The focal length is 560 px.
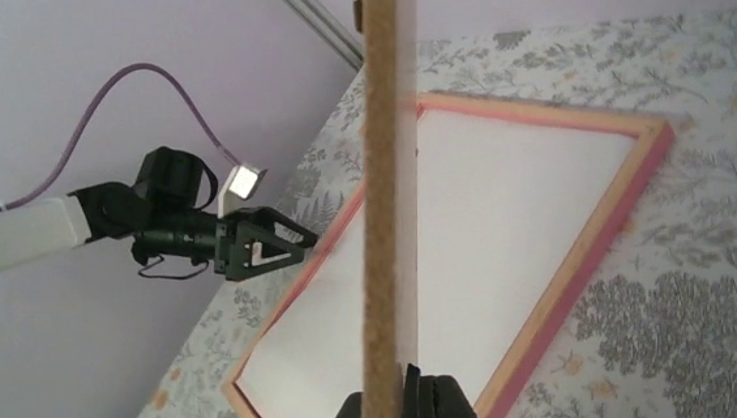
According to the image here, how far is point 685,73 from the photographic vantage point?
1.569 feet

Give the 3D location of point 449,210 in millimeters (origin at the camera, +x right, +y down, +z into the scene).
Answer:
(85, 2, 587)

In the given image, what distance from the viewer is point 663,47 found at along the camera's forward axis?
1.673 ft

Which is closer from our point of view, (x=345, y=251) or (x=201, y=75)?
(x=345, y=251)

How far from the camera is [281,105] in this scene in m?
0.907

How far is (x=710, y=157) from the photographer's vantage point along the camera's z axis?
0.420 metres

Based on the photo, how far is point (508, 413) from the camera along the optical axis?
0.420 meters

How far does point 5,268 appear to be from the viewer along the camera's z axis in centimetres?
54.5

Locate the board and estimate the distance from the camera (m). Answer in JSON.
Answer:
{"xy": [386, 165], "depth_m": 0.068}

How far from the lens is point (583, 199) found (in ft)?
1.568

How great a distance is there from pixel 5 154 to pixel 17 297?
0.190 meters

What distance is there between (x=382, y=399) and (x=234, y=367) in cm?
68.5

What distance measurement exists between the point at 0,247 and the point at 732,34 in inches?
27.18

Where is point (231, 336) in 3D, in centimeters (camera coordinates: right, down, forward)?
(-18.2, 17.0, 74.6)

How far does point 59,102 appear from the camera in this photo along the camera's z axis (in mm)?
738

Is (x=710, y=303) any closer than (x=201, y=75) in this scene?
Yes

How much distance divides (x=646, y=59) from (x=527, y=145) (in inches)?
5.19

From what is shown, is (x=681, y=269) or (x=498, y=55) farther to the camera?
(x=498, y=55)
